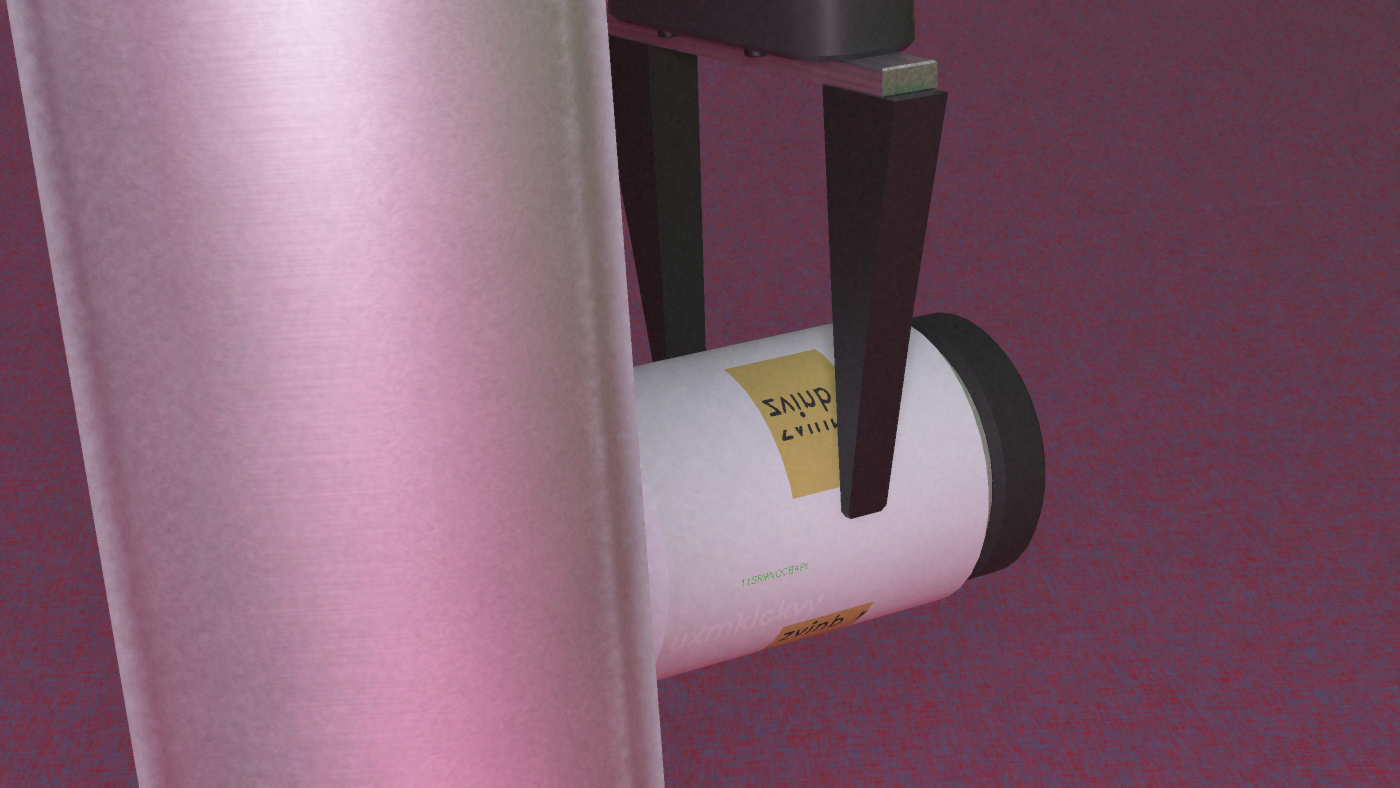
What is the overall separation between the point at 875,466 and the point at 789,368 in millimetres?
32

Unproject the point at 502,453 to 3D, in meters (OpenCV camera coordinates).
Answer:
(-0.018, 0.006, 0.266)

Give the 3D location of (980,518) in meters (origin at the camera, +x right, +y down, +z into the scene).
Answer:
(0.062, 0.027, 0.634)

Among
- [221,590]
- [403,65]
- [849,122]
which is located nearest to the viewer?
[403,65]

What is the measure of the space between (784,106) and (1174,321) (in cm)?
87.4

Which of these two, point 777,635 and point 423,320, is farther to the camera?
point 777,635

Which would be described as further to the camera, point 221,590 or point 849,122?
point 849,122

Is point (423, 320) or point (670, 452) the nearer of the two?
point (423, 320)

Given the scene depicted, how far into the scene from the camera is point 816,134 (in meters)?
2.644

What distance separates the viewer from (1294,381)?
182.5 cm

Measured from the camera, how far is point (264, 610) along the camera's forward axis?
0.880 ft

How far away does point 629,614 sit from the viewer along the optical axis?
0.290 meters

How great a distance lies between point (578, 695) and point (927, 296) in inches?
70.54

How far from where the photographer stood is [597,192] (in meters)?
0.271

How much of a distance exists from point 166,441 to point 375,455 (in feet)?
0.066

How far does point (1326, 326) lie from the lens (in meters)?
1.948

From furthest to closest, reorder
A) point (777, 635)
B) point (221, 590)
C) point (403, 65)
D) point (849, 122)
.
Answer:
point (777, 635), point (849, 122), point (221, 590), point (403, 65)

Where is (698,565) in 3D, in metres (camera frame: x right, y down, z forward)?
(0.000, 0.035, 0.594)

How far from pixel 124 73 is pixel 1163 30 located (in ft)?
9.682

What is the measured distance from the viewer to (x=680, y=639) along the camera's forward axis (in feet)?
1.969

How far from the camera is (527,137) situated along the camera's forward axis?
0.258 metres

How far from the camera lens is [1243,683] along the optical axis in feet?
4.435

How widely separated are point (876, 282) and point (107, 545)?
0.320m
